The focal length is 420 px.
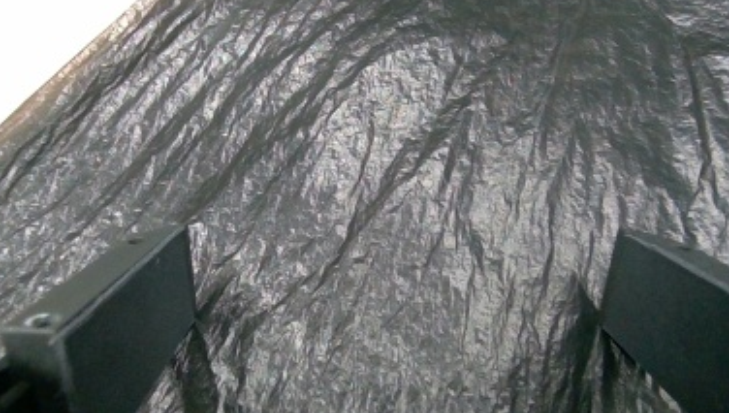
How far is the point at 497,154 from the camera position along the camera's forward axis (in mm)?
112

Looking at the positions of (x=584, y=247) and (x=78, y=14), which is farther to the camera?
(x=78, y=14)

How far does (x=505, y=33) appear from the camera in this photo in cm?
13.2

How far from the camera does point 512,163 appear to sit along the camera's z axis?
0.362 ft

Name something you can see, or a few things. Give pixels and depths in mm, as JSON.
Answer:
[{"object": "bag", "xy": [390, 169], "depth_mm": 110}]

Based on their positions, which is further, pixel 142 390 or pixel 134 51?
pixel 134 51

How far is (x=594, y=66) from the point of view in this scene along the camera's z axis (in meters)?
0.13

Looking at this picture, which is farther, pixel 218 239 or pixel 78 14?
pixel 78 14

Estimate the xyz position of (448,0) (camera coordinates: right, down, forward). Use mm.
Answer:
(28, -68, 139)

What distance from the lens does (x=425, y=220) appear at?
0.10 meters

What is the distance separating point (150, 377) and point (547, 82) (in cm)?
12.2

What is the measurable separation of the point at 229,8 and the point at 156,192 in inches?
2.75

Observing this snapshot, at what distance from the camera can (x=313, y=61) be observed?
127 mm

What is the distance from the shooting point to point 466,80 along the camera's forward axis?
0.12 metres

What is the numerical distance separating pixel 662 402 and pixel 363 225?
7.0 cm

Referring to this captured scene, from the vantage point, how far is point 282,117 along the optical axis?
0.385 ft

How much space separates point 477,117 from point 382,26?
0.146ft

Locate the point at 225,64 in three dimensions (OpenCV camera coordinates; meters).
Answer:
(-0.042, -0.043, 0.126)
